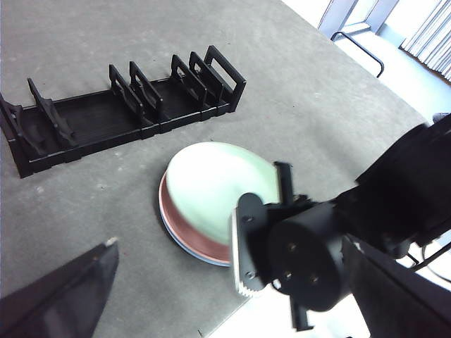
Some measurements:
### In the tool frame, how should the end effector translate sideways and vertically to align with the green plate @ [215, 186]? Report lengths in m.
left: 0.024 m / down: 0.129 m

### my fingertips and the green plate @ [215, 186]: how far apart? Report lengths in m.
0.375 m

